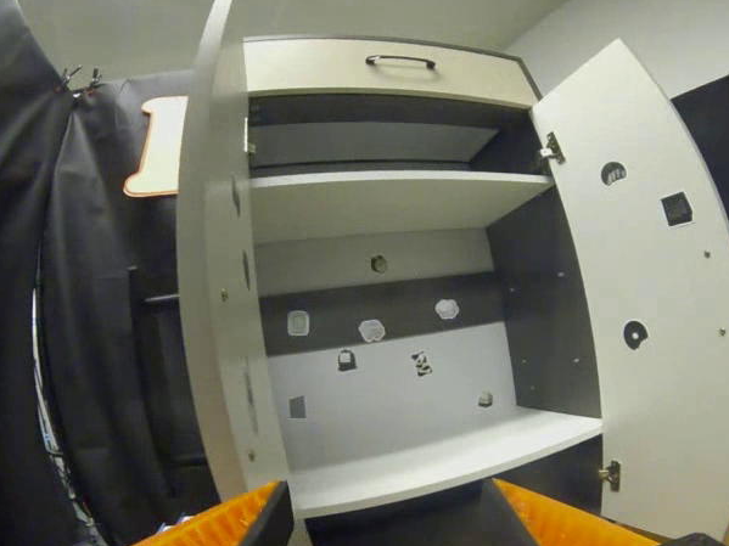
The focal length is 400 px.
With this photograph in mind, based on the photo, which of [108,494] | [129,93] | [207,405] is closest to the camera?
[207,405]

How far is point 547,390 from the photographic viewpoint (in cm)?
60.7

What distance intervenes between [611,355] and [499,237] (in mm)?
365

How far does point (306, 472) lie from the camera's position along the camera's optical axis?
1.646 ft

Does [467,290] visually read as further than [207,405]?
Yes

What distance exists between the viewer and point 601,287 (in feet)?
1.534

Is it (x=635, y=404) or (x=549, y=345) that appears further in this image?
(x=549, y=345)

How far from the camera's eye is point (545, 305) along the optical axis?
1.997 feet

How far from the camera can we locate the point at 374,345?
0.673m

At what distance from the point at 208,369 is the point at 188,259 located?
0.051 metres

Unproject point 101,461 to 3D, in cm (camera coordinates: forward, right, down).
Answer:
(51.8, -50.0, 37.6)

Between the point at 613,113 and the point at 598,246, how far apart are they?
21.5cm

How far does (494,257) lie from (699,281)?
1.541ft

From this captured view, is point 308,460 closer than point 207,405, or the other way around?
point 207,405

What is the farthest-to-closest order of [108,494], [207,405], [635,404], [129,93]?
[129,93] → [108,494] → [635,404] → [207,405]

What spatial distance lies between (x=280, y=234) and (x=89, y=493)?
0.672 metres

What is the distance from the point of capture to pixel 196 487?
596 millimetres

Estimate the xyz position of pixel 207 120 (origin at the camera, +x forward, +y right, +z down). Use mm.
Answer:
(170, -78, -88)

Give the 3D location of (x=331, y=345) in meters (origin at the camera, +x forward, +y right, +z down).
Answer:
(0.657, -0.057, 0.142)

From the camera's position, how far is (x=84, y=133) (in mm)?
712

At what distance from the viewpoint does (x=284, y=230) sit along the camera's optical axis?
64.1cm

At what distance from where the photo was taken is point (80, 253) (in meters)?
0.643

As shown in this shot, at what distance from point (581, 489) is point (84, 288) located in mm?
1011
